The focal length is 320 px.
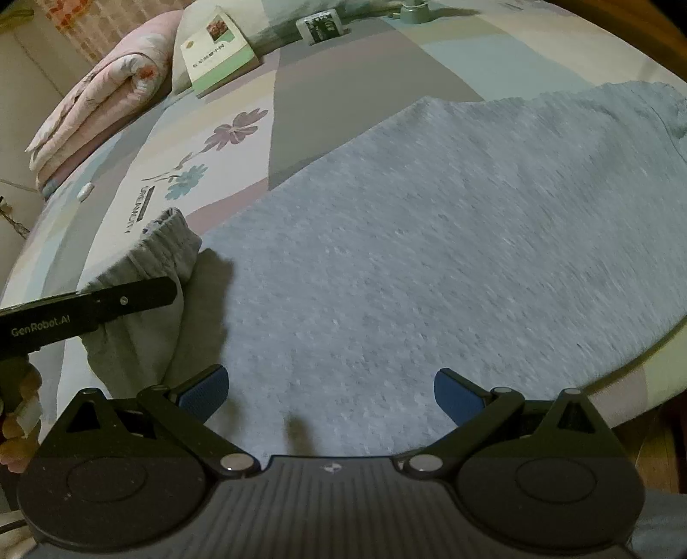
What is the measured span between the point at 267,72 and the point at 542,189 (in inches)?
21.69

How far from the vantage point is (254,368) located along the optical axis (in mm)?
206

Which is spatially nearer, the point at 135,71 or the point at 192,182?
the point at 192,182

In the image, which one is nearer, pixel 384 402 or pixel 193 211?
pixel 384 402

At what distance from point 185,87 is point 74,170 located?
2.380 feet

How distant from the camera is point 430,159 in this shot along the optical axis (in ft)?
0.775

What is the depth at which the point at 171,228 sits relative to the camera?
21.5 centimetres

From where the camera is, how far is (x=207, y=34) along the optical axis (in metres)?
0.555

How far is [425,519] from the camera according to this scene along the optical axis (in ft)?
0.136

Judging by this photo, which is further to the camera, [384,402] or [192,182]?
[192,182]

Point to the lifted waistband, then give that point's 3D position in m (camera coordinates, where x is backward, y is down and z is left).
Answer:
[150,266], at (-0.199, -0.022, 0.131)

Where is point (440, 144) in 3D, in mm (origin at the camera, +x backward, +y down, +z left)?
(-240, -130, -88)

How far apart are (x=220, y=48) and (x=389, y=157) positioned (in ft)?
2.119

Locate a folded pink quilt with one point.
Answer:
[107, 94]

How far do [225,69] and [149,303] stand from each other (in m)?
0.650

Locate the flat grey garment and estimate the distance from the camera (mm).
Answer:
[430,258], 199 mm

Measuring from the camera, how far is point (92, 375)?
272 millimetres

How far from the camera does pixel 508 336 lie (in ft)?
0.527

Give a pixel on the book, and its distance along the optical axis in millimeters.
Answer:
(215, 46), 555 millimeters

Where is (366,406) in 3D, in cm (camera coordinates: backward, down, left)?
(-17.2, 6.0, -1.7)

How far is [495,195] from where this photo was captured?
20.6 cm
